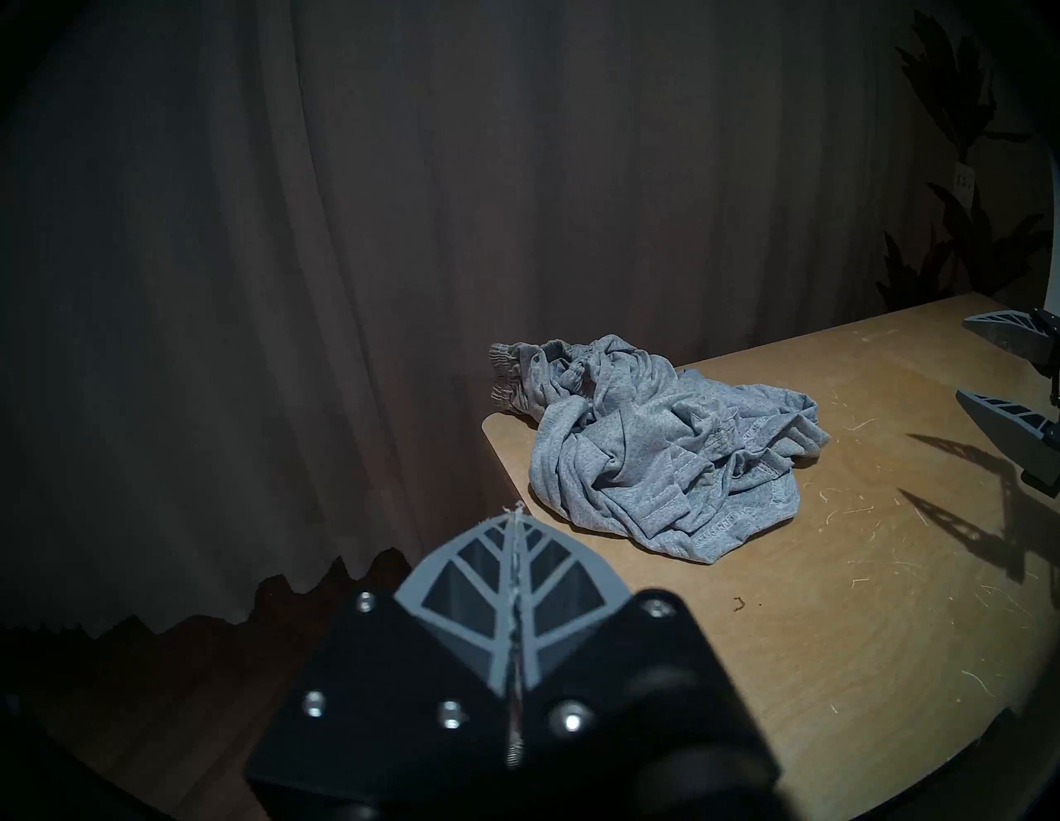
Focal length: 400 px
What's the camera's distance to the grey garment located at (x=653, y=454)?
Approx. 227 mm.
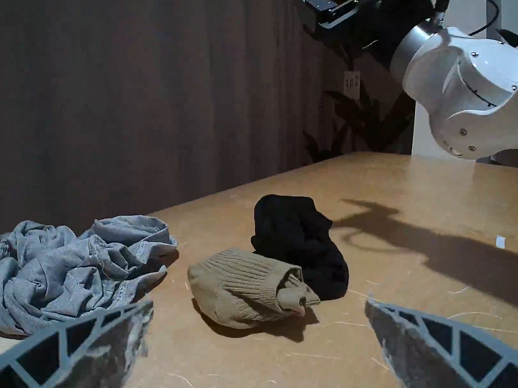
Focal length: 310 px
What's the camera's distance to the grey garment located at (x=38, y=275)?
Approx. 251 mm.
